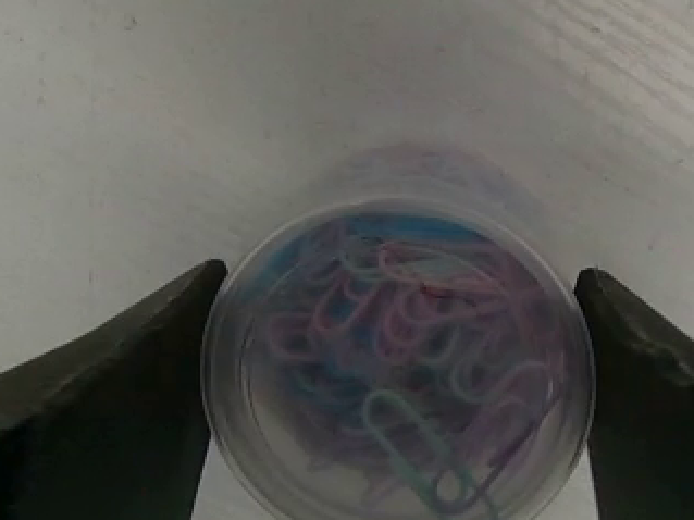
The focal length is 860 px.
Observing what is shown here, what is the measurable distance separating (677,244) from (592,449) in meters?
0.057

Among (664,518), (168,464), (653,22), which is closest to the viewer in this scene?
(664,518)

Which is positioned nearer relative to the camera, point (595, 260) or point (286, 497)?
point (286, 497)

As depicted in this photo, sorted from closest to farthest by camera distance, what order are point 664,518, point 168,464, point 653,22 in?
point 664,518, point 168,464, point 653,22

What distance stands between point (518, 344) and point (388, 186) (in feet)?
0.180

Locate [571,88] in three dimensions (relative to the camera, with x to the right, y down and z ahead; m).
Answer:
(0.045, -0.034, 0.165)

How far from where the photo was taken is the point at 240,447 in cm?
13.8

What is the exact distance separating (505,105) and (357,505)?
82 millimetres

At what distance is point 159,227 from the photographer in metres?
0.185

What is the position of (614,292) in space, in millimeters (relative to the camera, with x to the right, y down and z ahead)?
(41, 5, 129)

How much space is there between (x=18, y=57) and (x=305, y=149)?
6.2 centimetres

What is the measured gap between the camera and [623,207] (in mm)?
170

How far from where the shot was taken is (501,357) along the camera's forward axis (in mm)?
133

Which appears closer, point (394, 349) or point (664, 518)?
point (664, 518)

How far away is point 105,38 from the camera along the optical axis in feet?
0.576

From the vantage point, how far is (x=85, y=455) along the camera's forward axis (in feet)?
0.312

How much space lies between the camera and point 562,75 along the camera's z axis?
0.165 meters

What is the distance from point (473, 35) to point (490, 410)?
7.5 cm

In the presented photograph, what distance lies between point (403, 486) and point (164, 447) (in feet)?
0.127

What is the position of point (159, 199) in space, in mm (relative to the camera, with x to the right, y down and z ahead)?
(-39, -13, 183)

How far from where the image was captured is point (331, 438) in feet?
0.451

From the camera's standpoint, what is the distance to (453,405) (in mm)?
135

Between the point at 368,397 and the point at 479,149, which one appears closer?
the point at 368,397
